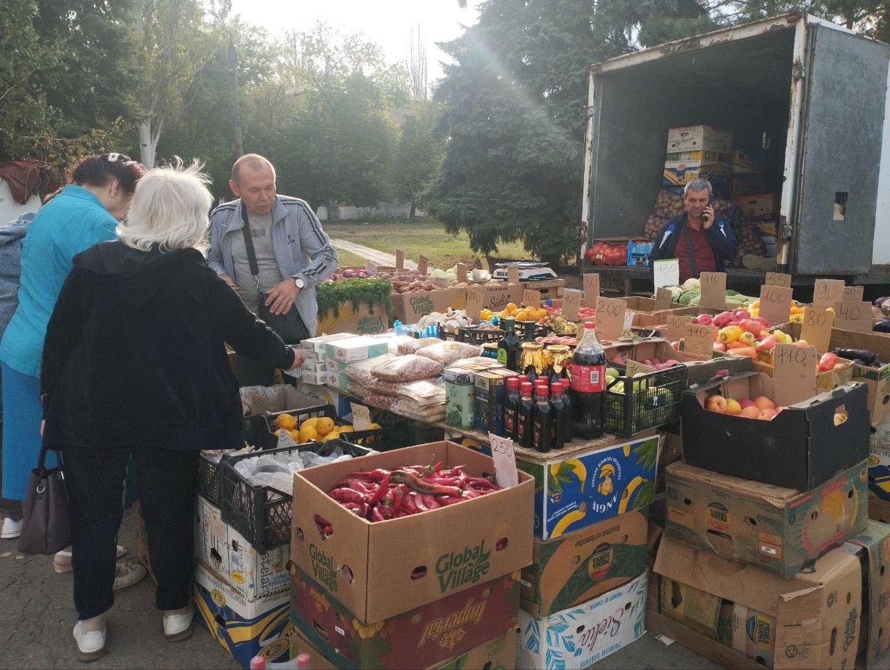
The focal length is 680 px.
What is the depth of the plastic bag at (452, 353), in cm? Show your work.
Endpoints: (415, 352), (481, 349)
True span ≈ 36.6 cm
Span in the image = √((481 − 415)² + (352 − 349)²) = 66 px
Depth = focal length × true span / span in the image = 680 × 36.6 / 66 = 377.1 cm
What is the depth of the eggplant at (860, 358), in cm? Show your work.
Endpoints: (835, 349), (880, 362)
True span ≈ 27.5 cm
Span in the image = √((880 − 835)² + (362 − 349)²) = 47 px
Depth = focal length × true span / span in the image = 680 × 27.5 / 47 = 397.9 cm
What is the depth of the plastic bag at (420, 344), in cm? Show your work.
Endpoints: (397, 353), (440, 338)
True span ≈ 26.5 cm
Span in the image = √((440 − 397)² + (353 − 338)²) = 46 px
Depth = focal length × true span / span in the image = 680 × 26.5 / 46 = 391.7 cm
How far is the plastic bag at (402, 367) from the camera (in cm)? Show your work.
Endpoints: (371, 374), (441, 364)
True span ≈ 36.0 cm
Span in the image = √((441 − 371)² + (374 − 364)²) = 71 px
Depth = focal length × true span / span in the image = 680 × 36.0 / 71 = 344.8 cm
